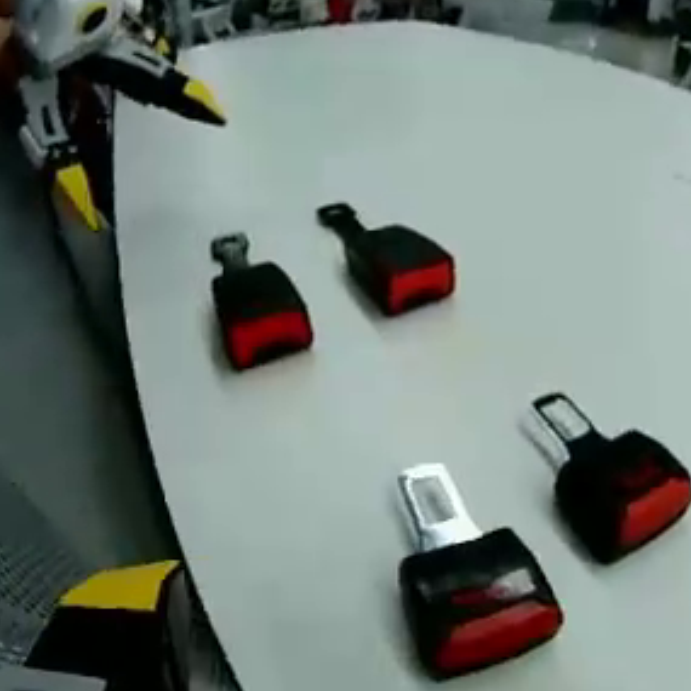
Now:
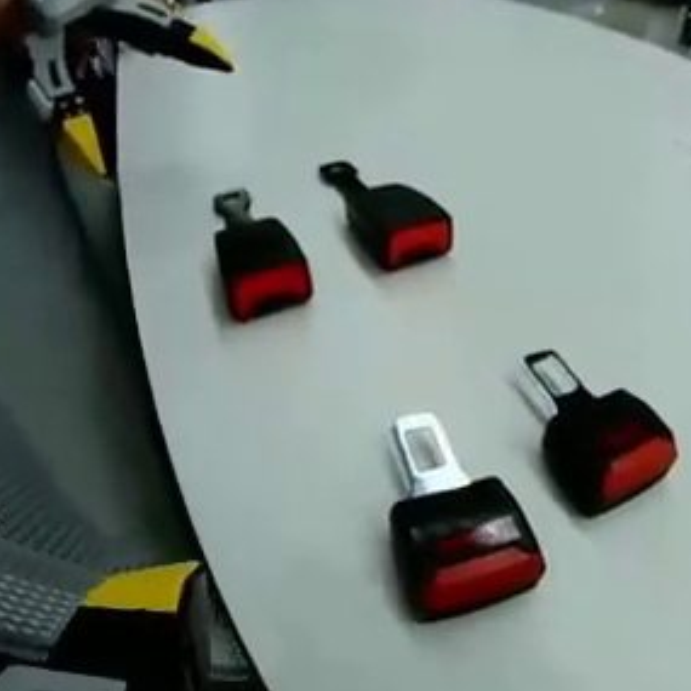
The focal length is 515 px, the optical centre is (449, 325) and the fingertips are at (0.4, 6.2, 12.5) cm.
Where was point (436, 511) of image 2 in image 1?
[447, 565]
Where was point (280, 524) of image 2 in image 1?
[286, 583]
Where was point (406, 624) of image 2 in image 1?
[419, 683]
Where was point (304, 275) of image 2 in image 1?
[304, 320]
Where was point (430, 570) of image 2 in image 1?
[444, 628]
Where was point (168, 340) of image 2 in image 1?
[166, 391]
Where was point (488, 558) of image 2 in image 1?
[504, 613]
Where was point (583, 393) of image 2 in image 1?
[595, 436]
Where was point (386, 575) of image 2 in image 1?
[397, 634]
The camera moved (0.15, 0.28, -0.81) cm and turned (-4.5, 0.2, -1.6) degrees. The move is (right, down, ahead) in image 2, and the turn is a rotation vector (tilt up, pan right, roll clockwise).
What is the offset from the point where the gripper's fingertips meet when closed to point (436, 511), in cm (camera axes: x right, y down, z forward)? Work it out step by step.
Match in image 1: (447, 565)
Lens distortion: too large to triangulate
Depth by eye ~ 19.0 cm
Right of the camera ~ -0.5 cm
Down from the camera ~ 7.2 cm
Offset = (right, down, depth) - fingertips = (-0.5, 7.2, 19.0) - (0.4, 6.2, 12.5) = (-0.9, 1.0, 6.5) cm
If I closed now, would that point be between the fingertips? no
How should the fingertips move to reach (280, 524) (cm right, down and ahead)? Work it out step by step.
Match in image 1: (286, 583)
Lens distortion: too large to triangulate
Depth by eye ~ 19.9 cm
Right of the camera ~ -7.2 cm
Down from the camera ~ 8.5 cm
Offset = (right, down, depth) - fingertips = (-7.2, 8.5, 19.9) - (0.4, 6.2, 12.5) = (-7.6, 2.3, 7.4) cm
If I closed now, would that point be between the fingertips? no
